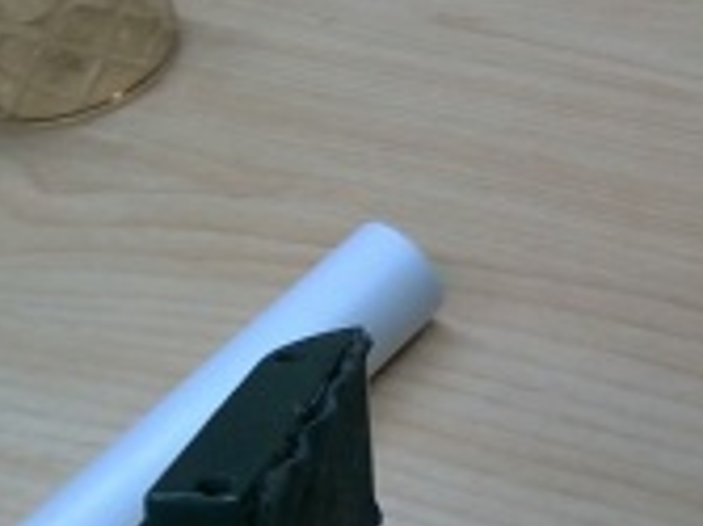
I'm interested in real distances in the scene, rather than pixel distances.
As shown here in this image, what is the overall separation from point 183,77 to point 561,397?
0.172 meters

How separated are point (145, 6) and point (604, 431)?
0.638 ft

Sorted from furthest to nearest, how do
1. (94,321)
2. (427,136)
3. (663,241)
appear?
(427,136)
(94,321)
(663,241)

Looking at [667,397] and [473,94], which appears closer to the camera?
[667,397]

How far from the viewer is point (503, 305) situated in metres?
0.211

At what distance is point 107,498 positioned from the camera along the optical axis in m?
0.179

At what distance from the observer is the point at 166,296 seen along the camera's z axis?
238 mm

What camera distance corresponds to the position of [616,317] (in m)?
0.200

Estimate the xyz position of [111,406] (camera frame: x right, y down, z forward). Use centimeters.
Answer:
(-5.2, 3.2, 21.7)

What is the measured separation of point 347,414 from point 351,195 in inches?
6.30

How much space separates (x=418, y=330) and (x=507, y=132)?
0.249 feet

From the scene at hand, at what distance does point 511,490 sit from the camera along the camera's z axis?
6.95 inches

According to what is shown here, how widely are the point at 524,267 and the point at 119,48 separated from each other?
0.476ft

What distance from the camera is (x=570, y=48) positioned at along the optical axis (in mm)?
276

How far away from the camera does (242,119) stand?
0.284 m

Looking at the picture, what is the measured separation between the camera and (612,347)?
0.195m

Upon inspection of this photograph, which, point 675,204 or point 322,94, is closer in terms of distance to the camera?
point 675,204

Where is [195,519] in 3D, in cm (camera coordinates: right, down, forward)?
(-1.1, 1.9, 7.0)

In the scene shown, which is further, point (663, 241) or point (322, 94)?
point (322, 94)

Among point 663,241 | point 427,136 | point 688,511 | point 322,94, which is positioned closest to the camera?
point 688,511

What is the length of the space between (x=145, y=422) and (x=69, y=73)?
13.8cm

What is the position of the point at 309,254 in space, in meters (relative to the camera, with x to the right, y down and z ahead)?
(-0.009, -0.002, 0.238)

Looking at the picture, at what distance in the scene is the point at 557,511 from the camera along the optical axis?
0.171 m
